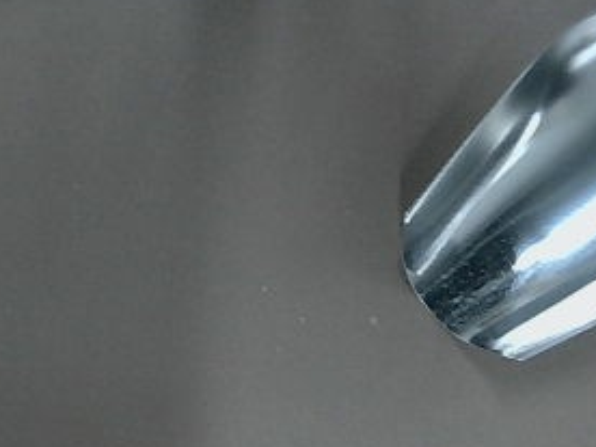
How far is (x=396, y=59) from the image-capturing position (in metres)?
0.391

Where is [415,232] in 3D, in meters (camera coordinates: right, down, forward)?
(0.044, 0.003, 0.374)

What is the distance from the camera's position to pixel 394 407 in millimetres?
382

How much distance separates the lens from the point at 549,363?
383mm

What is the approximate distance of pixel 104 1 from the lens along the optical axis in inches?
15.46

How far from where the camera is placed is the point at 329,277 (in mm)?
385

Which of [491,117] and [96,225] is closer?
[491,117]

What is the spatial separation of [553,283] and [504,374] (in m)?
0.043

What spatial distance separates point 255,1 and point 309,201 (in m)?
0.081

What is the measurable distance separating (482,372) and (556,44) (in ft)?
0.414

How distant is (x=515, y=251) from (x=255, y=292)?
99mm

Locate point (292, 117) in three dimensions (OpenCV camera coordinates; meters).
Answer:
(-0.002, -0.041, 0.389)

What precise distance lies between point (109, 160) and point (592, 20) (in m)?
0.188

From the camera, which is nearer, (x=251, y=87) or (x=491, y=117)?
(x=491, y=117)

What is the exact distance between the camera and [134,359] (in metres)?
0.384

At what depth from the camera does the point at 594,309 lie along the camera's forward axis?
0.360 metres

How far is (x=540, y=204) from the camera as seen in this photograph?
36.6 centimetres

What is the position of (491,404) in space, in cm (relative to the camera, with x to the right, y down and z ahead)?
(7.5, 7.0, 38.2)

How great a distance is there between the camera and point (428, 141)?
15.29 inches

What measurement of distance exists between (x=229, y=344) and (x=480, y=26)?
0.157 m
